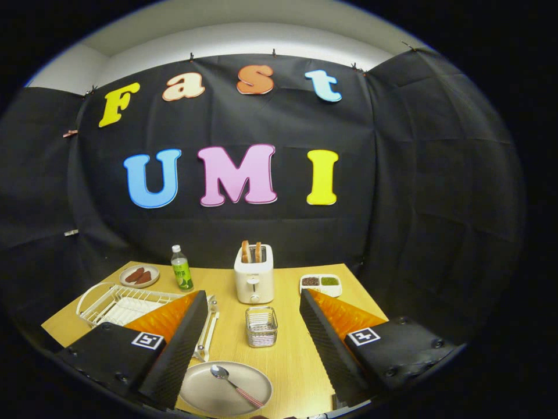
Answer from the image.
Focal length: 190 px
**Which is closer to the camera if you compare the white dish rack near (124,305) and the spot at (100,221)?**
the white dish rack near (124,305)

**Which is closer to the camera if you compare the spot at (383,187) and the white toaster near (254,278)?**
the white toaster near (254,278)

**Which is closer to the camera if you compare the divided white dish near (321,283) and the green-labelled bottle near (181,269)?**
the green-labelled bottle

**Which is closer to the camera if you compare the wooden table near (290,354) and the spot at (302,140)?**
the wooden table near (290,354)

